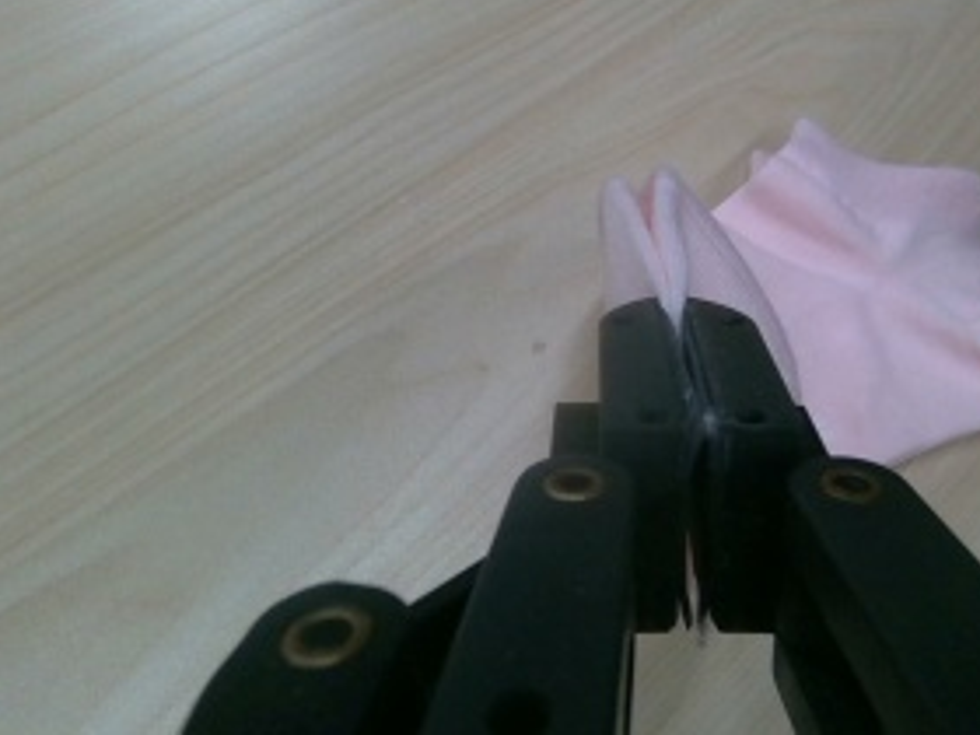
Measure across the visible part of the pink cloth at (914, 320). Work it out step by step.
True size ≈ 9.0 cm
Edge pixels: (823, 132), (969, 431)
Apparent size = √((969 - 823)² + (431 - 132)²) = 333 px
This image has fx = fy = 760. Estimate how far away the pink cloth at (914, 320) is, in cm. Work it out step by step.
Depth = focal length · true size / apparent size = 760 · 9.0 / 333 = 20.5 cm
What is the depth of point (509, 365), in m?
0.188
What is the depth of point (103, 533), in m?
0.161
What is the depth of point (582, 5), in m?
0.241
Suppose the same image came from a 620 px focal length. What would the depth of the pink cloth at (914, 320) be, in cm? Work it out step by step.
Depth = focal length · true size / apparent size = 620 · 9.0 / 333 = 16.8 cm
